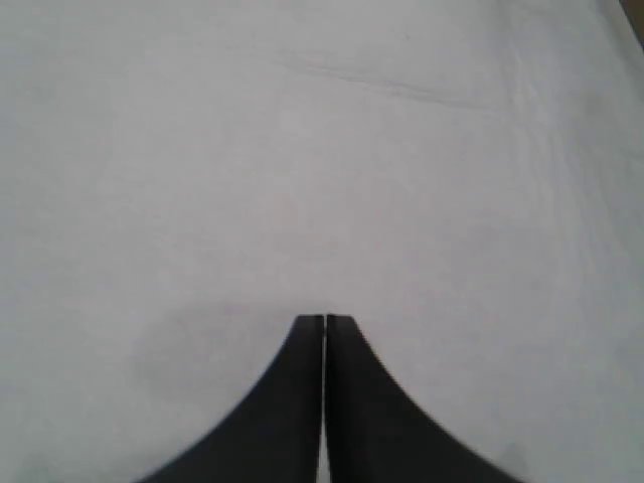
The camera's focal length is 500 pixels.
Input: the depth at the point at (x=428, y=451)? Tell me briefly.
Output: Looks like 6.6 cm.
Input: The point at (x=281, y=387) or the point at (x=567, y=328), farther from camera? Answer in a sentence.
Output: The point at (x=567, y=328) is further.
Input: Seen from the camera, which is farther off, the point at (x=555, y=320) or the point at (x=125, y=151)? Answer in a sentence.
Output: The point at (x=555, y=320) is further.
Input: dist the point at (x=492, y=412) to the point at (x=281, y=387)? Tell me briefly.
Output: Somewhere around 17.7 cm.
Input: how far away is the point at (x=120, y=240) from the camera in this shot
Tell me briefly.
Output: Roughly 18.7 cm.
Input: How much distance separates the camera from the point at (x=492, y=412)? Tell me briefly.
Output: Maybe 22.7 cm.
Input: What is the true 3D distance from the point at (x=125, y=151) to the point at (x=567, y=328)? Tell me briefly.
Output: About 22.9 cm.
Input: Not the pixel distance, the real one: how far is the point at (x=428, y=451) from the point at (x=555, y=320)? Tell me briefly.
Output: 22.0 cm
